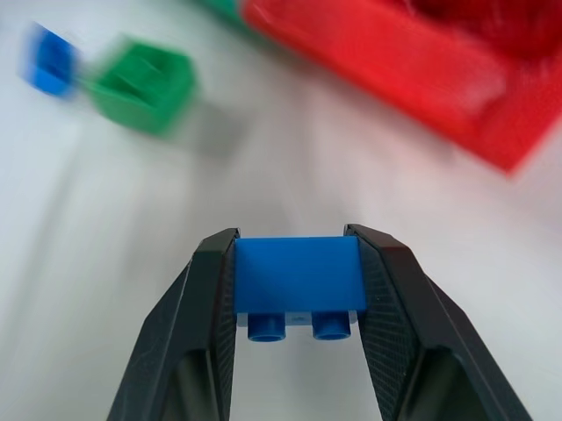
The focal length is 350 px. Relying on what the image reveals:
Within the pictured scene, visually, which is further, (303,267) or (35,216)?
(35,216)

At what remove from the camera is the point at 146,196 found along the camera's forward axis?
0.522 ft

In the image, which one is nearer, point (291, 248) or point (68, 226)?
point (291, 248)

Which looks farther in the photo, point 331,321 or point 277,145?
point 277,145

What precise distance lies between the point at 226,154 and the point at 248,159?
0.036 ft

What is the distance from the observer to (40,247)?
15.2 cm

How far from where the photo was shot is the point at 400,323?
6.3cm

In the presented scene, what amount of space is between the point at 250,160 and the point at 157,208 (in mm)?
48

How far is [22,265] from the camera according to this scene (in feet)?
0.488

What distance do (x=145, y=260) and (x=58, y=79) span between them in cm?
10.3

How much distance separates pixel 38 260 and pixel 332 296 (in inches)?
5.29

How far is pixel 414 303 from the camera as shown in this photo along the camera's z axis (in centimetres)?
6.4

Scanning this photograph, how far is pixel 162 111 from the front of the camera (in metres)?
0.154

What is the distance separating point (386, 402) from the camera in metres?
0.071

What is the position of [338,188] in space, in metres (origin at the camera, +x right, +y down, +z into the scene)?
(0.028, -0.010, 0.154)

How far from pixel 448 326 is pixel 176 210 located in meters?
0.122

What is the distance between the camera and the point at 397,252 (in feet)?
0.256

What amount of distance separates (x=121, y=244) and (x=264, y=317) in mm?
92

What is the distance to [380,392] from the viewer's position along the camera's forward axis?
0.074 m

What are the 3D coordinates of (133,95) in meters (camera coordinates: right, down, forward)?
(-0.062, -0.050, 0.150)

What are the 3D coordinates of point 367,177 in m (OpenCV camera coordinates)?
(0.041, -0.014, 0.156)
